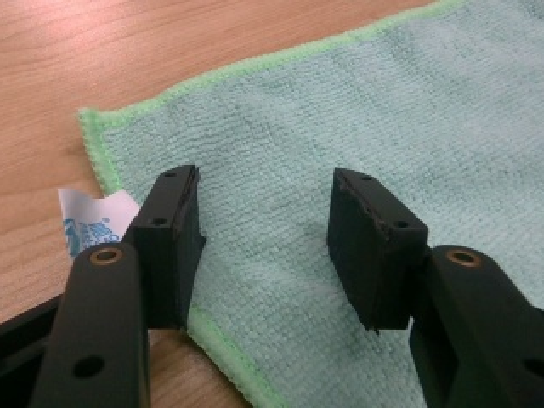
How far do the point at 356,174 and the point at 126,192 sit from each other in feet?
0.201

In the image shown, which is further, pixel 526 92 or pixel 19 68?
pixel 526 92

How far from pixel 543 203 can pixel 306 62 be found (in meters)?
0.101

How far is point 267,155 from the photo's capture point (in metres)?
0.116

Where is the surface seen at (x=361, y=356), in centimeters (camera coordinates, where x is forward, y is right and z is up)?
(9.0, 2.1, -3.6)

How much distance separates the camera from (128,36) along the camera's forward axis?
140mm

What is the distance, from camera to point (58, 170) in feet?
0.356

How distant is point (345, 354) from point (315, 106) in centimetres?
8.9

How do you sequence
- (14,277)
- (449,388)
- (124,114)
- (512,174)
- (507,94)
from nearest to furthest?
(449,388), (14,277), (124,114), (512,174), (507,94)

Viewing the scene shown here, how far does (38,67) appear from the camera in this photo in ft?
0.409

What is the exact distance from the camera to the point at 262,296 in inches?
3.62

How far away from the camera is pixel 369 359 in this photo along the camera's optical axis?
0.295 feet

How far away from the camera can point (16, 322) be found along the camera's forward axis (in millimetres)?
61

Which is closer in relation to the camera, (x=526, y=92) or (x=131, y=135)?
(x=131, y=135)

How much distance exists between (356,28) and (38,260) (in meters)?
0.157

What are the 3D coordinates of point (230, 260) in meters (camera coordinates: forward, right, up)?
(0.096, -0.011, -0.015)

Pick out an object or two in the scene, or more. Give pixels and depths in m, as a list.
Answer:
- cloth (408, 111): 0.149 m
- white label (89, 223): 0.088 m

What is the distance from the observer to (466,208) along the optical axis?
0.124 m
